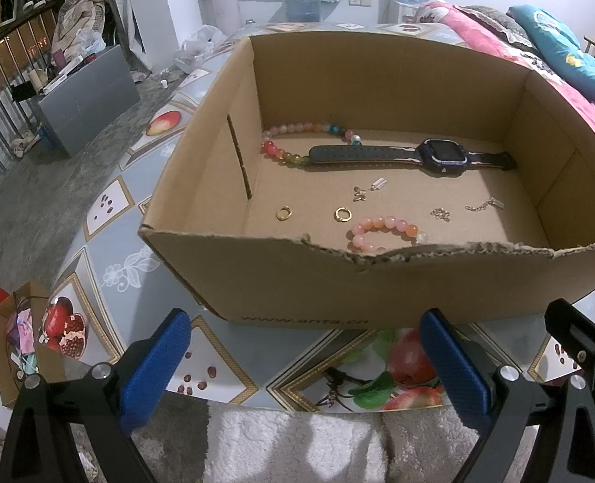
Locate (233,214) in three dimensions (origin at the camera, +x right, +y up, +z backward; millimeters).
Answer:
(-45, 19, -196)

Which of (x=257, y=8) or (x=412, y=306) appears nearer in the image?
(x=412, y=306)

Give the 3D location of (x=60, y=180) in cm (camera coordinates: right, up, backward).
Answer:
(-119.1, 29.8, -103.3)

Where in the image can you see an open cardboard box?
(293, 275)

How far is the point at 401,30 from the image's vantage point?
0.51 metres

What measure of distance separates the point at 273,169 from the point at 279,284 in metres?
0.17

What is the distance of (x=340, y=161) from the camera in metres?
0.25

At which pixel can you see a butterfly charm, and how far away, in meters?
[360,193], 0.238 meters

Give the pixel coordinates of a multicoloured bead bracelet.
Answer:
(302, 139)

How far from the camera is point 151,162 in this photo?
28.4 cm

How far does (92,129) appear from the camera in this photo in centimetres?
115.1

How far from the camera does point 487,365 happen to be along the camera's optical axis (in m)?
0.07

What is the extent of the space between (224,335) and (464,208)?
0.23 metres

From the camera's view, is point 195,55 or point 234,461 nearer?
point 234,461

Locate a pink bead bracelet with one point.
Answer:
(383, 232)

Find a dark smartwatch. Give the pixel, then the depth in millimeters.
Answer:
(413, 155), 249 millimeters

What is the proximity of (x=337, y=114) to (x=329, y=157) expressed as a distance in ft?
0.20

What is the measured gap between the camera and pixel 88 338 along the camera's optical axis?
18.0cm

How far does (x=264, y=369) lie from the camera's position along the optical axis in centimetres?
17.1

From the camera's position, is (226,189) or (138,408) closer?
(138,408)

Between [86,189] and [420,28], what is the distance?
1.34 meters

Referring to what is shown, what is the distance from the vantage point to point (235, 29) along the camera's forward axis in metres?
1.61
